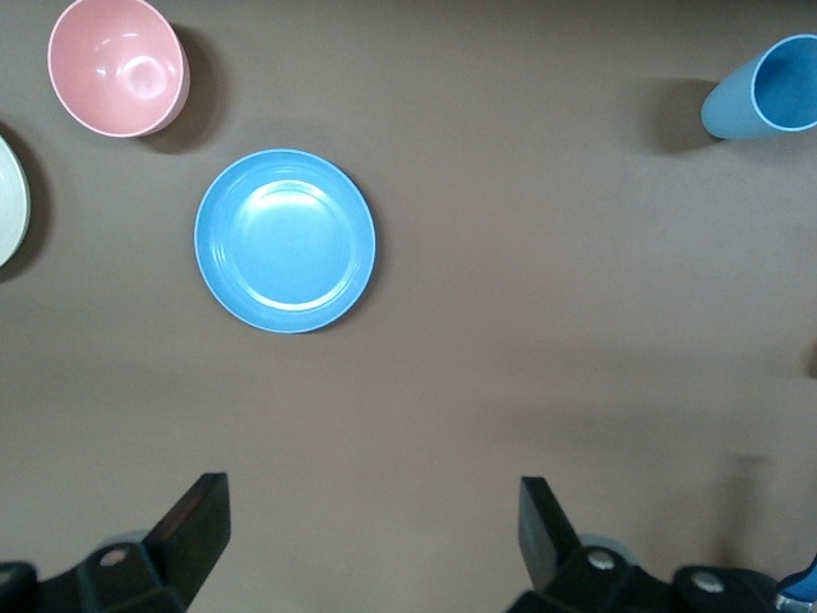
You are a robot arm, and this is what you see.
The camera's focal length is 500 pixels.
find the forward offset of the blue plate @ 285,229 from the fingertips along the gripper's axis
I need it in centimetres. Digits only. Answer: 39.7
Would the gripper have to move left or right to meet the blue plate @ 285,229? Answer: left
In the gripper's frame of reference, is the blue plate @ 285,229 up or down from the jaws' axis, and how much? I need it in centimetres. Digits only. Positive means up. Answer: +10.2
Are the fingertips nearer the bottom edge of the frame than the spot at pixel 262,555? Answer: no
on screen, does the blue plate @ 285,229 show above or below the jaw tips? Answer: above
